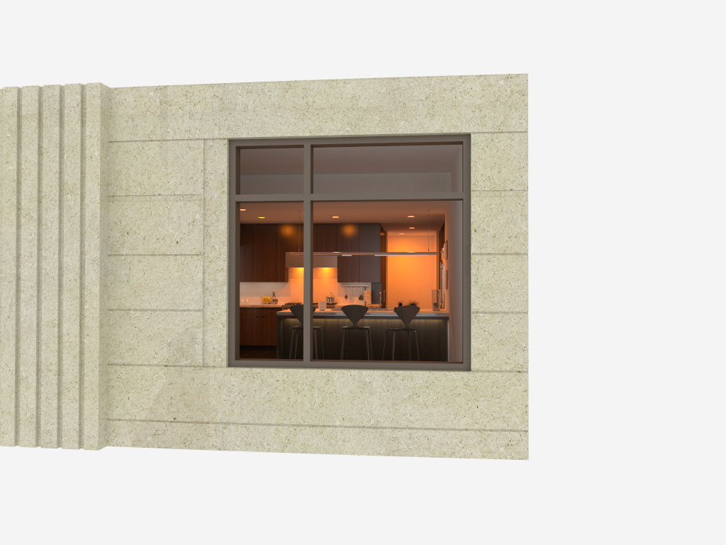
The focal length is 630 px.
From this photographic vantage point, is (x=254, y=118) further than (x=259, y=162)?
No

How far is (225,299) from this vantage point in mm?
6042

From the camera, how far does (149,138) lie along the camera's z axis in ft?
20.1

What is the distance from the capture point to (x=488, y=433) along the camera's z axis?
5.74 metres

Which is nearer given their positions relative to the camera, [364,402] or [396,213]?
[364,402]

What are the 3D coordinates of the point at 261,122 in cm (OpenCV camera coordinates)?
(-97, -143, 599)

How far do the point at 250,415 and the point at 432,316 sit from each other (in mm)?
4398

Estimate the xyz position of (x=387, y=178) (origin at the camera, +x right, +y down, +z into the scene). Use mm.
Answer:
(362, -1389, 9296)

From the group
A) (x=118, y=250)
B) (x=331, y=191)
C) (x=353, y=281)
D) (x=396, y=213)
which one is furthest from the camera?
(x=353, y=281)

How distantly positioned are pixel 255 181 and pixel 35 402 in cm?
455

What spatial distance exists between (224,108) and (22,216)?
2.25 m

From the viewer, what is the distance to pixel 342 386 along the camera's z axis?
5.88 m

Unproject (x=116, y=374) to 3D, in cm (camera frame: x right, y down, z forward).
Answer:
(-241, 100, 615)

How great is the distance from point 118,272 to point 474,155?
3.61 m

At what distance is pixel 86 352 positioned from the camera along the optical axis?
603 cm

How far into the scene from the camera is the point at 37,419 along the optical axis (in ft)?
20.1

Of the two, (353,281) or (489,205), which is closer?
(489,205)

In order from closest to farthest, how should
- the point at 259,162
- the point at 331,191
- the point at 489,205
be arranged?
the point at 489,205
the point at 259,162
the point at 331,191

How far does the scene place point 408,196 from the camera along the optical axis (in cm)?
592

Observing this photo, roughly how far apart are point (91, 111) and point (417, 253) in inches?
223

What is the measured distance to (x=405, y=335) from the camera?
1009cm

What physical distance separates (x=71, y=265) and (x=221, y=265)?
145 cm

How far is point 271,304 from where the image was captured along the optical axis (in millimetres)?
12816
